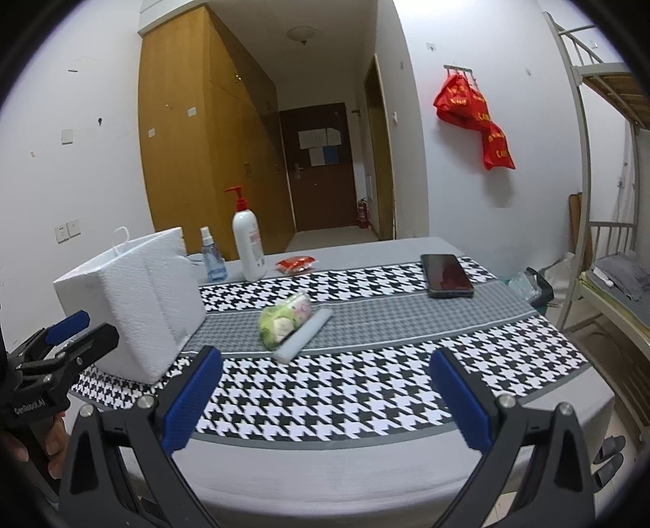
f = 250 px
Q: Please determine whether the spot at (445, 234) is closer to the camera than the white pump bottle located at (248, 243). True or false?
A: false
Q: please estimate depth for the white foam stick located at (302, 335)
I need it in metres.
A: 0.308
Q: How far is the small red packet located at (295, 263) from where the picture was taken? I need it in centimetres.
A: 51.3
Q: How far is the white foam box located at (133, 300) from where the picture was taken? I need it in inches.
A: 9.0
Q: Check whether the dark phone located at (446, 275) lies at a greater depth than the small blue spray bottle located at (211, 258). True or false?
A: false
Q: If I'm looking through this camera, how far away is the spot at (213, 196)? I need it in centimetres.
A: 142.5
